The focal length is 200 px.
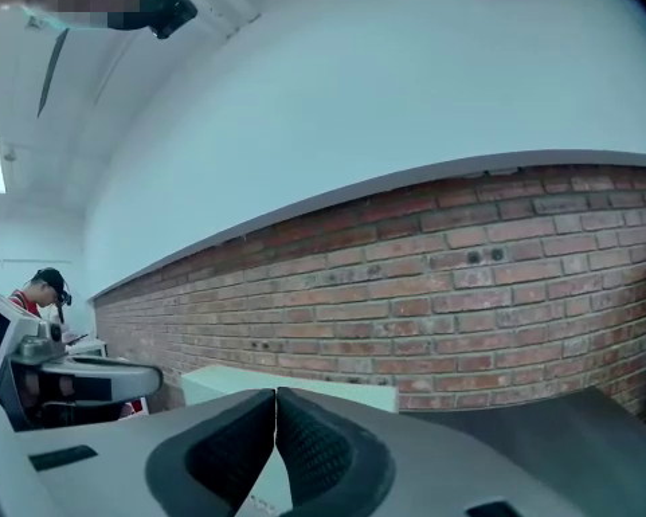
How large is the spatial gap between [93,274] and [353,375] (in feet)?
9.751

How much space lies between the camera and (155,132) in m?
1.030

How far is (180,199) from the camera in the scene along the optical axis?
80.1 cm

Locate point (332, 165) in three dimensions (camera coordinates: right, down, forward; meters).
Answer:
(0.031, -0.253, 0.551)

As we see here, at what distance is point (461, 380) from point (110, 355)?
3288mm

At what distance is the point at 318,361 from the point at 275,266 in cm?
38.0

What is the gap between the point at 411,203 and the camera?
2.000ft

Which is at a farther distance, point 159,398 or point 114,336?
point 114,336

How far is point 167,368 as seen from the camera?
0.978m

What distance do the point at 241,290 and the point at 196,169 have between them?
57.9cm

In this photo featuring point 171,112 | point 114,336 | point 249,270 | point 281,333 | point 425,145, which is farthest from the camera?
point 114,336

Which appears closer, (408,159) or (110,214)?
(408,159)

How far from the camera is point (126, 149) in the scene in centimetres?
127.5

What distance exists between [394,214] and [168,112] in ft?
4.975

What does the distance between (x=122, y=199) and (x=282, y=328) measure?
1690 mm

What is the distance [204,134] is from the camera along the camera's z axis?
2.547ft

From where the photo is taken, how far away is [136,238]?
0.982 meters

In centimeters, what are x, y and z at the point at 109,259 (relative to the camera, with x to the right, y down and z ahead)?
(-186.7, -6.1, 122.2)

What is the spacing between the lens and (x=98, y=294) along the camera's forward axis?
5.062ft

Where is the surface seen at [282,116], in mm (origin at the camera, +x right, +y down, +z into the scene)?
(-115, -483, 622)

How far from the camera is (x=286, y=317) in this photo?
0.713m

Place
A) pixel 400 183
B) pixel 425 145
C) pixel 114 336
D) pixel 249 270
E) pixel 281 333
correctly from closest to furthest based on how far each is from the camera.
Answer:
1. pixel 425 145
2. pixel 400 183
3. pixel 281 333
4. pixel 249 270
5. pixel 114 336

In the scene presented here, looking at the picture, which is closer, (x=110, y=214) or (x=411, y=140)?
(x=411, y=140)
